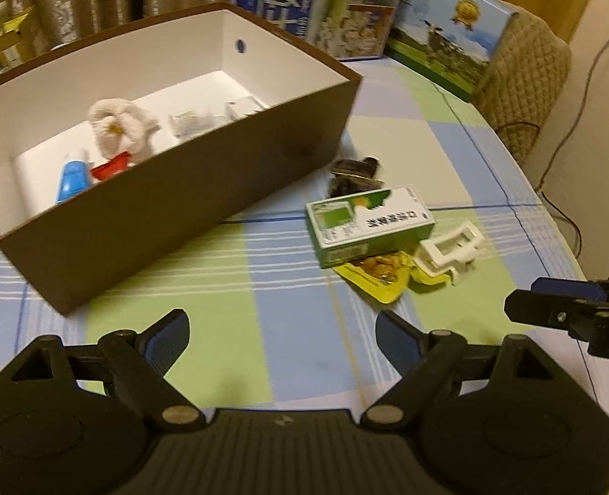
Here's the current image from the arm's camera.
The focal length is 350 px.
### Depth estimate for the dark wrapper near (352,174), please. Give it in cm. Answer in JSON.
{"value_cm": 34.4}

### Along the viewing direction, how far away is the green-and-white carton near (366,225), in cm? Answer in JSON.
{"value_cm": 31.5}

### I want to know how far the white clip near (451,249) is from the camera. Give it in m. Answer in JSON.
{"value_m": 0.343}

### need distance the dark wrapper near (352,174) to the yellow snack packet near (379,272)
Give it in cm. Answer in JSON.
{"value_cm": 10.3}

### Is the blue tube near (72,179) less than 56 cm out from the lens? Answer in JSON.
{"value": true}

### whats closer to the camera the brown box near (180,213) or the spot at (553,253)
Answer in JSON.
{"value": "brown box near (180,213)"}

